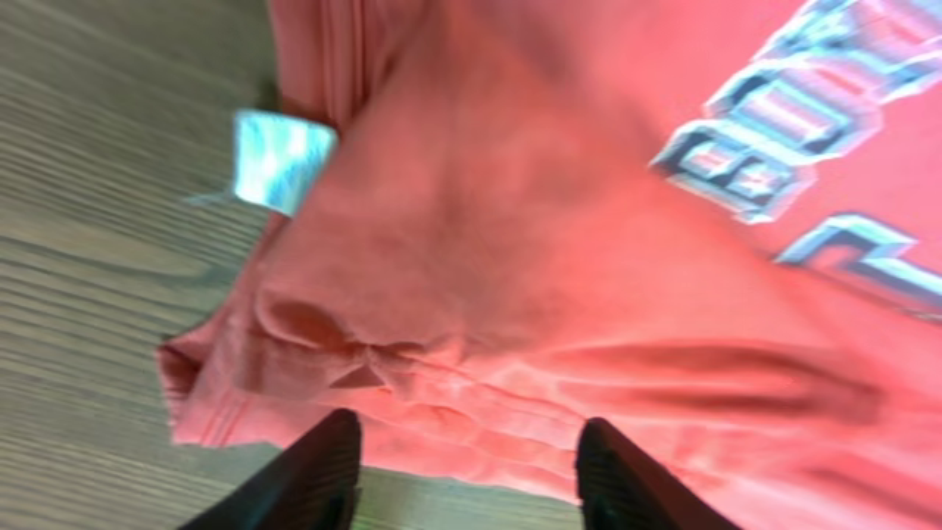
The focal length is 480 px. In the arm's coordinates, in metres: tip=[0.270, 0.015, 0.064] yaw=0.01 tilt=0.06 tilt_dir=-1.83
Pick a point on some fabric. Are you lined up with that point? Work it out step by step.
Fabric: at (518, 281)
Going straight down, the gripper lands at: (474, 256)
Error right in the image ≈ 0.015 m
Error up in the image ≈ -0.009 m
Image right, in the arm's axes = (cos(yaw), sin(yaw)) = (cos(0.01), sin(0.01)) = (1.000, 0.010)
Image up, in the arm's axes = (-sin(yaw), cos(yaw)) = (-0.010, 1.000)
Move = error right × image right + error up × image up = 0.015 × (1.000, 0.010) + (-0.009) × (-0.010, 1.000) = (0.015, -0.009) m
Goal = tip + move = (0.270, 0.015) + (0.015, -0.009) = (0.285, 0.006) m
Length of the move = √(0.015² + (-0.009)²) = 0.017 m
Lined up (within 0.02 m)? 0.017 < 0.02, so yes
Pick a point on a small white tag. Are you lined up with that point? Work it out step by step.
Small white tag: at (286, 145)
Going straight down, the gripper lands at: (474, 256)
Error right in the image ≈ -0.057 m
Error up in the image ≈ 0.038 m
Image right, in the arm's axes = (cos(yaw), sin(yaw)) = (cos(0.01), sin(0.01)) = (1.000, 0.010)
Image up, in the arm's axes = (-sin(yaw), cos(yaw)) = (-0.010, 1.000)
Move = error right × image right + error up × image up = -0.057 × (1.000, 0.010) + 0.038 × (-0.010, 1.000) = (-0.057, 0.037) m
Goal = tip + move = (0.270, 0.015) + (-0.057, 0.037) = (0.213, 0.052) m
Length of the move = √((-0.057)² + 0.037²) = 0.068 m
Lined up (within 0.02 m)? 0.068 ≥ 0.02, so no
